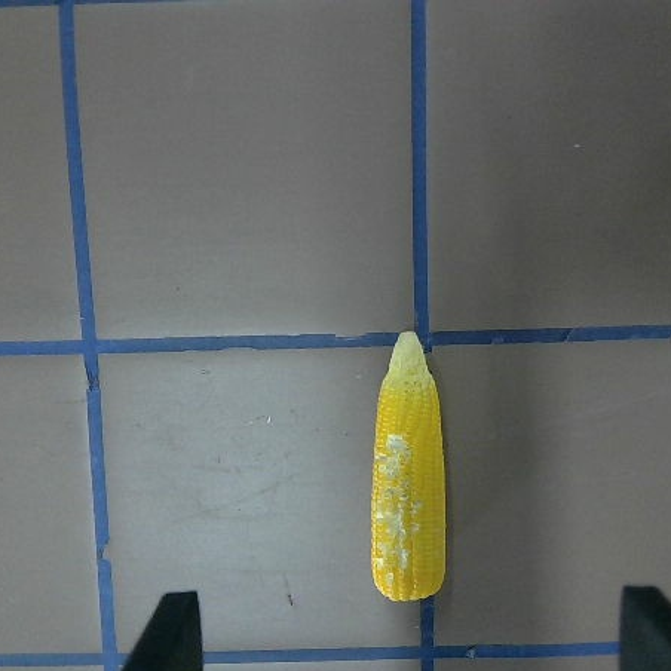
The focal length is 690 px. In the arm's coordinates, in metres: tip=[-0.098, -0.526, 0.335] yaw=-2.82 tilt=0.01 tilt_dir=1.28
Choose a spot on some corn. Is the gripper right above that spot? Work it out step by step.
Corn: at (408, 496)
Where the gripper would land: (370, 386)
Gap right in the image ≈ 0.025 m
Gap up in the image ≈ -0.073 m
Image right, in the arm's axes = (cos(yaw), sin(yaw)) = (cos(-2.82), sin(-2.82)) = (-0.949, -0.316)
Image up, in the arm's axes = (-sin(yaw), cos(yaw)) = (0.316, -0.949)
Move = gap right × image right + gap up × image up = 0.025 × (-0.949, -0.316) + (-0.073) × (0.316, -0.949) = (-0.047, 0.061) m
Target = tip + move = (-0.098, -0.526) + (-0.047, 0.061) = (-0.145, -0.465) m
Distance to move = √((-0.047)² + 0.061²) = 0.077 m
Lined up (within 0.02 m)? 0.077 ≥ 0.02, so no
